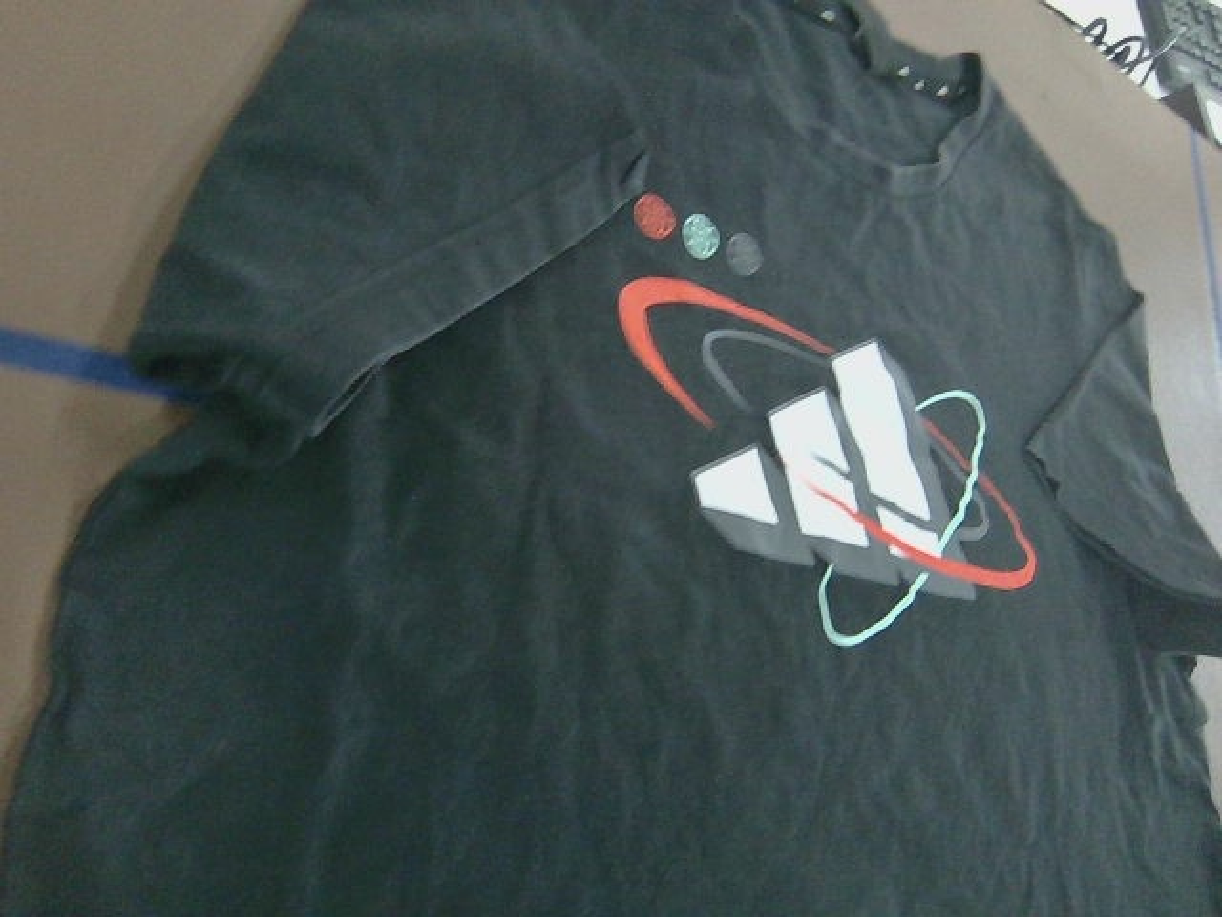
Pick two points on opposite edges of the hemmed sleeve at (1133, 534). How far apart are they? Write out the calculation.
Actual span: about 16.8 cm
Edges: (1082, 374), (1170, 650)
Span in pixels = sqrt((1170 - 1082)^2 + (650 - 374)^2) = 290 px
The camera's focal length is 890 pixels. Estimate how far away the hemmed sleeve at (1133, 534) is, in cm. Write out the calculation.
Depth = focal length * actual span / span in pixels = 890 * 16.8 / 290 = 51.6 cm
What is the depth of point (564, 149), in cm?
33.7
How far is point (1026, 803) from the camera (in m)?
0.418
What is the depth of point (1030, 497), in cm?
48.2
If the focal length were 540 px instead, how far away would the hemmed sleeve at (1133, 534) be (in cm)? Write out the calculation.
Depth = focal length * actual span / span in pixels = 540 * 16.8 / 290 = 31.3 cm
